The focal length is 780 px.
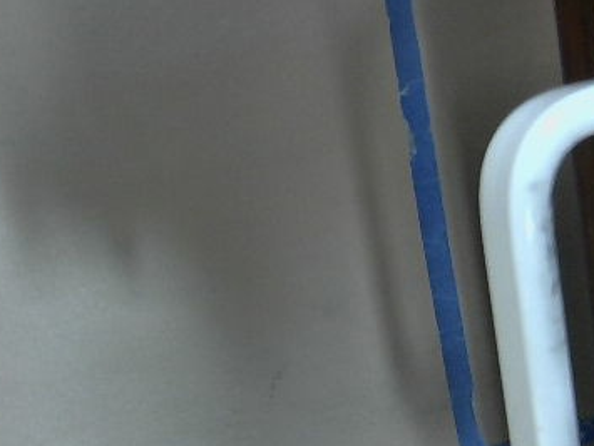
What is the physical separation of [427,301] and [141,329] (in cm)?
10.5

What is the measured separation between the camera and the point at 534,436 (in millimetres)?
187

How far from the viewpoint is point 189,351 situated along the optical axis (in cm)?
27.4

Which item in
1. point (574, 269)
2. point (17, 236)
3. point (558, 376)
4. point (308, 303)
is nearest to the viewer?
point (558, 376)

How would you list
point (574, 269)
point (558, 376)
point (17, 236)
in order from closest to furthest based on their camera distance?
point (558, 376)
point (17, 236)
point (574, 269)

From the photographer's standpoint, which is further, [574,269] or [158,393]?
[574,269]

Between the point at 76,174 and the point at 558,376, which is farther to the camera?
the point at 76,174

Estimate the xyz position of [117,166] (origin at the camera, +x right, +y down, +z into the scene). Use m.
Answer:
(-0.061, -0.019, 0.260)

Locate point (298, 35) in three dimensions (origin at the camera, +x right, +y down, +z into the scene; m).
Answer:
(0.001, -0.065, 0.268)

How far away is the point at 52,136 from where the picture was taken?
10.03 inches

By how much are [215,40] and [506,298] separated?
0.440 feet

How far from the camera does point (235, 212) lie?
271mm

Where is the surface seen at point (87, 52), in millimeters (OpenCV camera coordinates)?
(-69, -56, 254)

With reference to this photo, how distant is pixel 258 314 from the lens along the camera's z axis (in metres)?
0.28

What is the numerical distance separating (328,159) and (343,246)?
1.26 inches

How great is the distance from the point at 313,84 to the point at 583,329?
143 mm

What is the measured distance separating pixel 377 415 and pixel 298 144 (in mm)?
106

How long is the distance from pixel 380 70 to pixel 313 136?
1.31 inches

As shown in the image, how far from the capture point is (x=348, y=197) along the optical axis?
27.9 centimetres

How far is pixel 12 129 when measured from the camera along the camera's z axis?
0.826ft

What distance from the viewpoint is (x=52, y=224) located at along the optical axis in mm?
258

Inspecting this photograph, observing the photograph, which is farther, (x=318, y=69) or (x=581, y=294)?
(x=581, y=294)

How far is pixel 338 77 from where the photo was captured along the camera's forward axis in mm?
273
